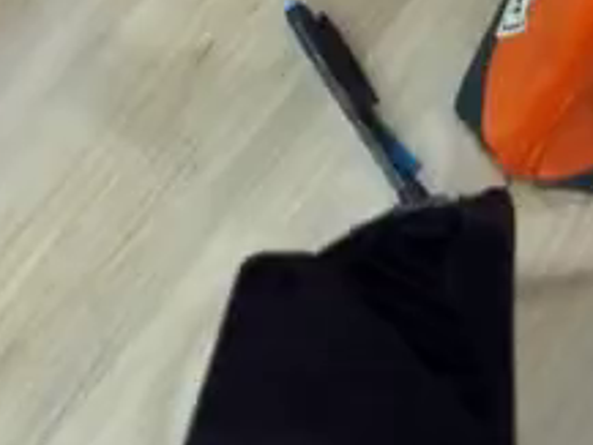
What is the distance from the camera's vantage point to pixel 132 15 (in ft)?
1.47

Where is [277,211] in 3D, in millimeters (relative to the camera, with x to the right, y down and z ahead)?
(-7, -5, 425)

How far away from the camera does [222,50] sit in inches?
17.28

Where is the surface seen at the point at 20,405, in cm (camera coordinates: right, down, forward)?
(-10.4, 7.0, 42.9)

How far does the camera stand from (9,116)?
44.8cm

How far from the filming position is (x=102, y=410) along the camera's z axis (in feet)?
1.39

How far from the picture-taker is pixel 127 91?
0.44 m

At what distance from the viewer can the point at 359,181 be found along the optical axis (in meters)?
0.42

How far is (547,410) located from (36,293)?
210mm

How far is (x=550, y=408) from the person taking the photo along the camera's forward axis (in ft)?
1.30

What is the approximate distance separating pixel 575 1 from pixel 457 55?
9.6 centimetres

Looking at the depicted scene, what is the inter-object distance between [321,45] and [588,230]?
138mm

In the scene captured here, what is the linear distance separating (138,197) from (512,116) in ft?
0.53

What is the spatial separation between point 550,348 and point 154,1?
0.737 ft

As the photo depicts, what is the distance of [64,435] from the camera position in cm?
42.5

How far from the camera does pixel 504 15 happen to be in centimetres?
39.2

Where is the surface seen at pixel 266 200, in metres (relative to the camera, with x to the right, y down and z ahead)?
(-0.011, -0.009, 0.426)
